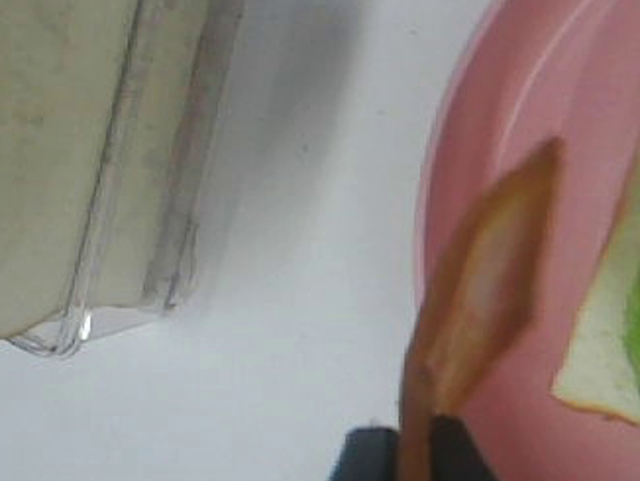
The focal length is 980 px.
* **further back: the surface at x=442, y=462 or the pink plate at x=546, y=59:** pink plate at x=546, y=59
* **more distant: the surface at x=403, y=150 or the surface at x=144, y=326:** surface at x=144, y=326
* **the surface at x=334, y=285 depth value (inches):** 11.4
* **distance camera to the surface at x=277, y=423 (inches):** 11.8
